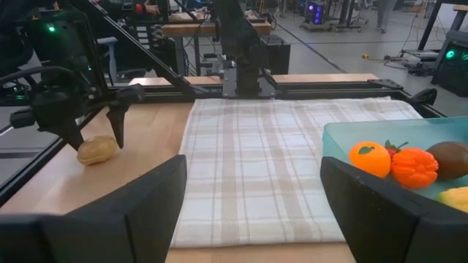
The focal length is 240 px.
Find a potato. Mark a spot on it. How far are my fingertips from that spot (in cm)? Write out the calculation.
Where the fingertips would meet: at (255, 170), depth: about 10.9 cm
Potato: at (96, 150), depth: about 38.0 cm
Forward = object depth - fingertip depth = 38.0 - 10.9 = 27.1 cm
Right of the fingertips: about -23.0 cm
Down from the fingertips: about 1.4 cm
Straight-line distance = sqrt(forward^2 + right^2 + down^2) = sqrt(27.1^2 + (-23.0)^2 + 1.4^2) = 35.6 cm
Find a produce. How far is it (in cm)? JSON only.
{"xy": [414, 166], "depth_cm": 30.2}
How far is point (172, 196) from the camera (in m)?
0.086
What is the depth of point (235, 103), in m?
0.549
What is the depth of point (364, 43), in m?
4.294
